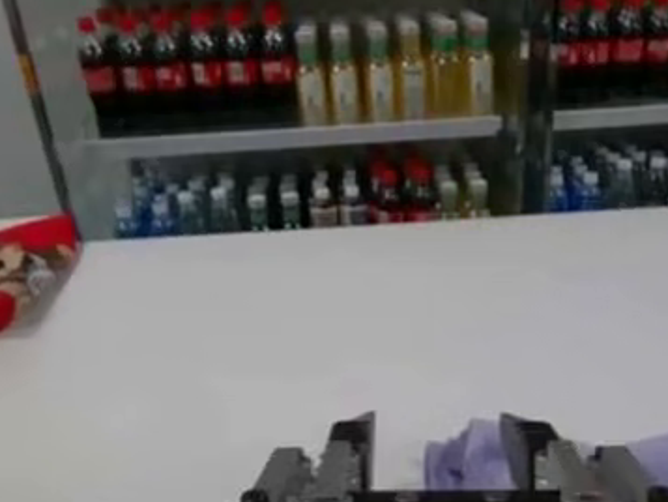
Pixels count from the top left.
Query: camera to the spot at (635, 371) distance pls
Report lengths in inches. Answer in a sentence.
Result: In this image, the depth of the spot at (635, 371) is roughly 14.5 inches.
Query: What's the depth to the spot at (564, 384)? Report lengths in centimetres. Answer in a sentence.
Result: The distance from the camera to the spot at (564, 384) is 36.5 centimetres.
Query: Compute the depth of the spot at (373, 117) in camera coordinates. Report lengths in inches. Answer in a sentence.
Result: From the viewpoint of this photo, the spot at (373, 117) is 53.5 inches away.
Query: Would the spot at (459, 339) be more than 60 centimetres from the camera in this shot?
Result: No
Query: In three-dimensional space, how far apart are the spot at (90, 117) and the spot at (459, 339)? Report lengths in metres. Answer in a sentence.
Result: Measured in 3D, the distance from the spot at (90, 117) to the spot at (459, 339) is 1.180 metres.
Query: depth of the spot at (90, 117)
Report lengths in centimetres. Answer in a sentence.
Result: The spot at (90, 117) appears at a camera distance of 138.1 centimetres.
